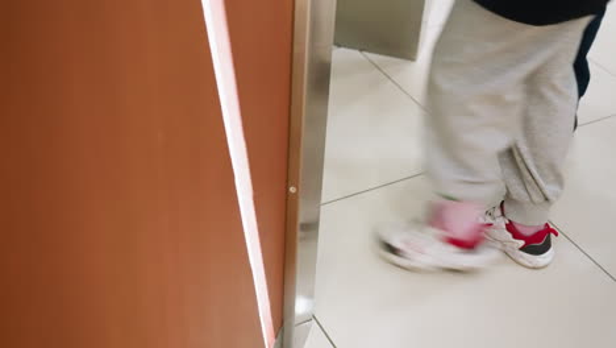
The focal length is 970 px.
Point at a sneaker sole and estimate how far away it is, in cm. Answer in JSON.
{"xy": [438, 264], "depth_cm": 181.6}
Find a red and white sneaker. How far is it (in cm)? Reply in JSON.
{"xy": [432, 249], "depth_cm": 180.9}
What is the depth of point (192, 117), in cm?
117.0
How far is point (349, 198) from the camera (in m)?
1.970
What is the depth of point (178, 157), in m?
1.171
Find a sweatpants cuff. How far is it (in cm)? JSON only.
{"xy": [527, 212], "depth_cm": 183.4}
